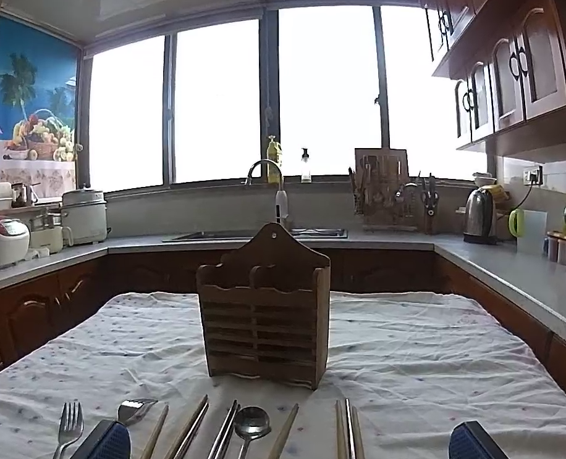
### I want to know how far pixel (471, 45) is from the camera. A rough figure will do.
1.4m.

### depth from camera for the cloth-covered table located at (435, 358)
A rough figure will do.
0.5m.

### Quick one: depth of the slatted wooden utensil holder located at (266, 314)? A rough figure will do.
0.4m.

### Compute the depth of the steel spoon located at (253, 421) in camera coordinates. A rough figure will do.
0.3m.

### Is pixel (474, 158) more remote from the camera than the kettle located at (482, 213)? Answer yes or no.
Yes.

### How far away does pixel (25, 150) sit from the point where this was shot? A rough figure will do.
1.9m.

### Distance of pixel (128, 55) from the lens? A rough figure will do.
2.4m.

### Depth reading at pixel (125, 95)? A rough figure will do.
2.4m.

